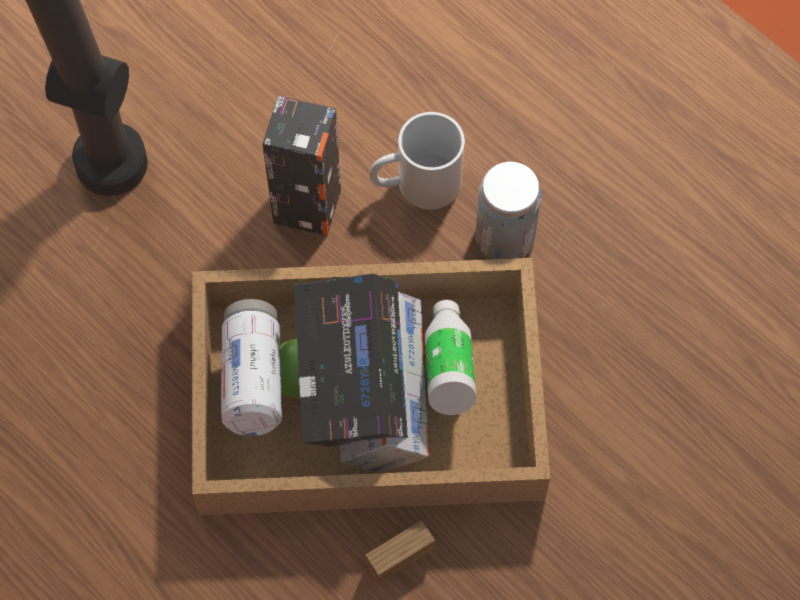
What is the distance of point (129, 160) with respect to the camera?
218.5cm

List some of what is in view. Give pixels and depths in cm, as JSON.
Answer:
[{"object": "jar", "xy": [251, 368], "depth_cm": 199.1}, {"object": "mug", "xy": [426, 150], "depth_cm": 221.6}]

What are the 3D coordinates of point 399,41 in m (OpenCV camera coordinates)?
(-0.001, -0.318, 2.293)

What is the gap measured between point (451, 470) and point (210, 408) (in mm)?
289

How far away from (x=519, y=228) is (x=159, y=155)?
1.486 ft

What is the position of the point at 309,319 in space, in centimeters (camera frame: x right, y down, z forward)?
(-9.7, 2.1, 199.7)

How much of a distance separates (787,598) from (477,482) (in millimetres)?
359

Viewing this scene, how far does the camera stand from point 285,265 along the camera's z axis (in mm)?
2169

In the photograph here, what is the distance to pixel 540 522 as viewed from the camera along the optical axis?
2.042 m

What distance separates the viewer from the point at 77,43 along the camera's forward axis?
1.916 meters

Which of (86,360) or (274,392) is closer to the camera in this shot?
(274,392)

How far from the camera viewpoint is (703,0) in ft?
7.603

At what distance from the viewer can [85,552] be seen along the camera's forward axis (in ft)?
6.654

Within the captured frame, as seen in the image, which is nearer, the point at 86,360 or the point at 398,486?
the point at 398,486

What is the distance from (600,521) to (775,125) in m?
0.547

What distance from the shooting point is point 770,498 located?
2054 mm

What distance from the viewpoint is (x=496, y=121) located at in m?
2.247
